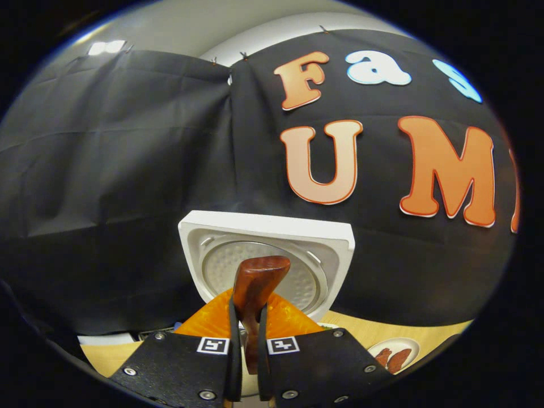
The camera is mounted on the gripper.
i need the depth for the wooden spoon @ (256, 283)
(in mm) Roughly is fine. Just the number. 91
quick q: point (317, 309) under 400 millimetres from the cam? Yes
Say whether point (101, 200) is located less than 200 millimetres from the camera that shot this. No
